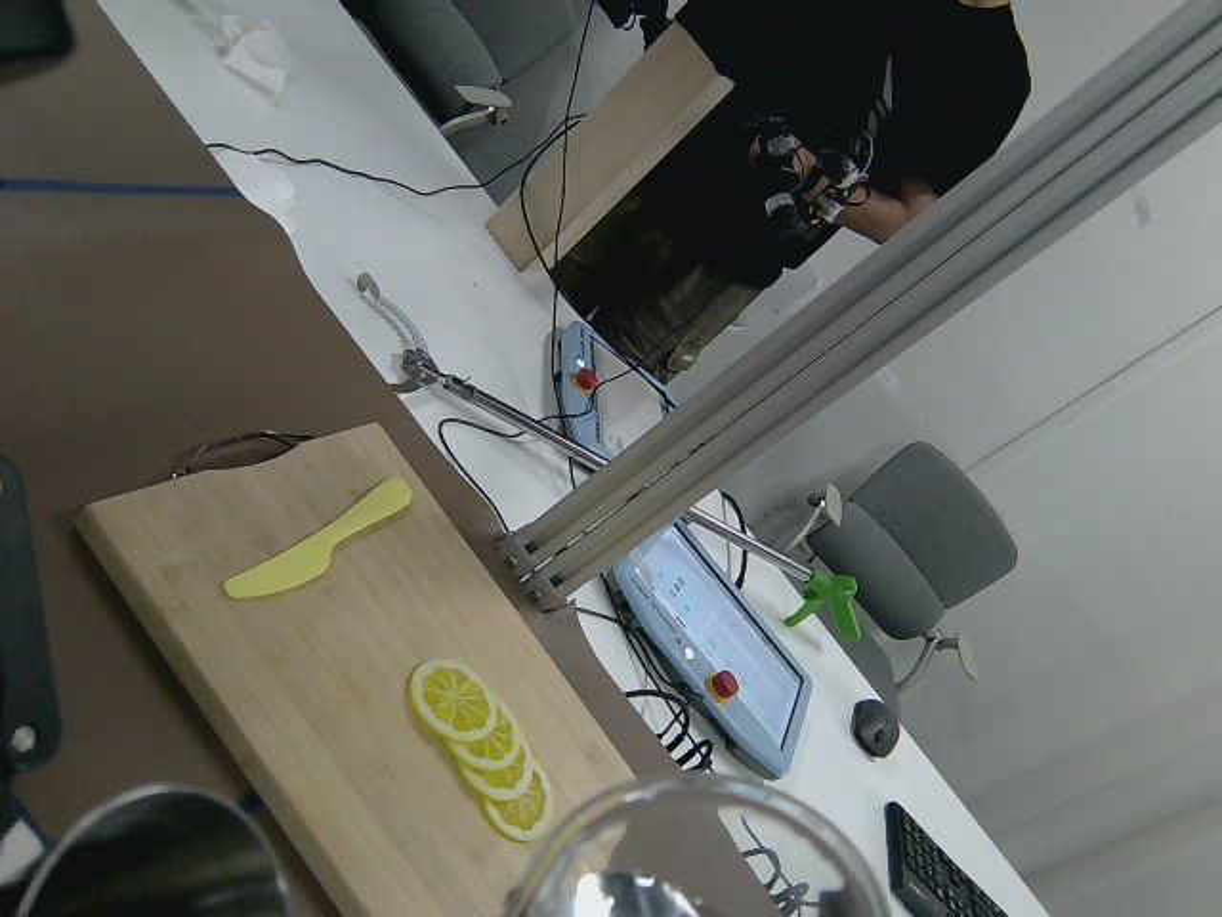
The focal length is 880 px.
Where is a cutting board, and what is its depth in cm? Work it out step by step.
Pixel: (294, 673)
Edges: (225, 470), (515, 882)
Size in the image = √((515 − 225)² + (882 − 470)²) = 504 px
Real size ≈ 29.2 cm
Depth = focal length × real size / size in the image = 880 × 29.2 / 504 = 51.0 cm
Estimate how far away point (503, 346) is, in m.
1.136
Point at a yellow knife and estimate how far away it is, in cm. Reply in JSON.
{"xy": [302, 562], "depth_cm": 52.0}
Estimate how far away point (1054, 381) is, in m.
2.291
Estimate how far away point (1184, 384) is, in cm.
218.8
